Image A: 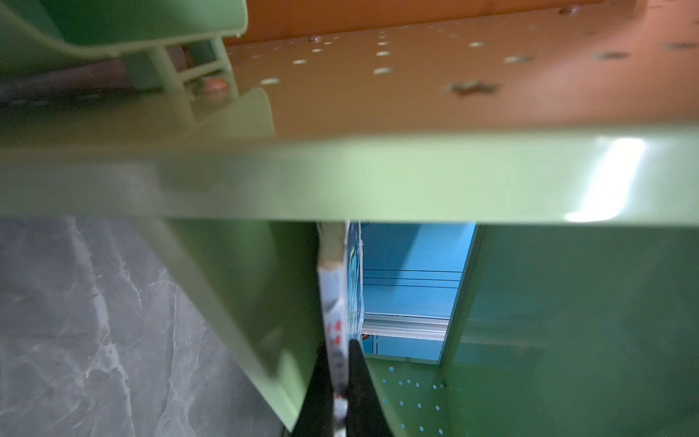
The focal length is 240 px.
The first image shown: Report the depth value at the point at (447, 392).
Maybe 427 mm.
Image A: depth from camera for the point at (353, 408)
Estimated at 63 mm.
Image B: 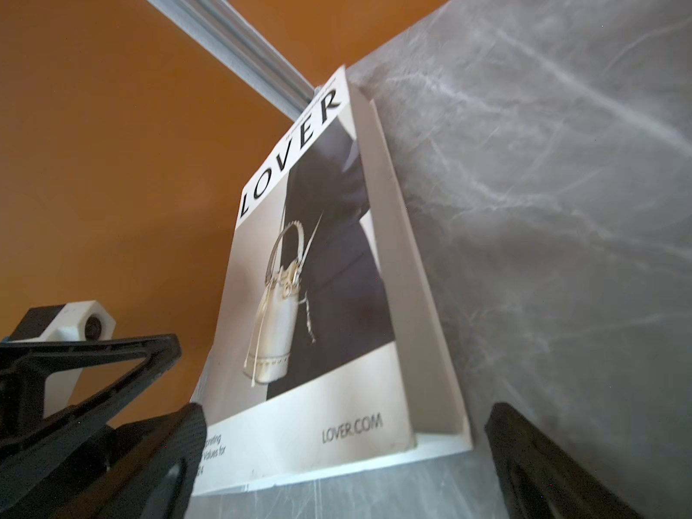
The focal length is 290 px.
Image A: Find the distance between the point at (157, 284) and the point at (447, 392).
I get 473 mm.
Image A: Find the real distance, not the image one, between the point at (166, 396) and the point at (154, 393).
I'd say 14 mm.
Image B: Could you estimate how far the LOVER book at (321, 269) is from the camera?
Its depth is about 158 mm.
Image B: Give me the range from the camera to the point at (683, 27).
Around 115 mm.
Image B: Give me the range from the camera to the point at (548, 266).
It's 120 mm away.
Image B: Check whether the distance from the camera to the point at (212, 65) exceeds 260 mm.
Yes.
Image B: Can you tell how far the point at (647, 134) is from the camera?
Close to 111 mm.
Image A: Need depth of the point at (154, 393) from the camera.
The camera is 179 mm from the point at (154, 393).
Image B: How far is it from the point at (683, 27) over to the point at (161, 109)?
Around 439 mm, point to point.
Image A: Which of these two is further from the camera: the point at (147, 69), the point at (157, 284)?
The more distant is the point at (157, 284).
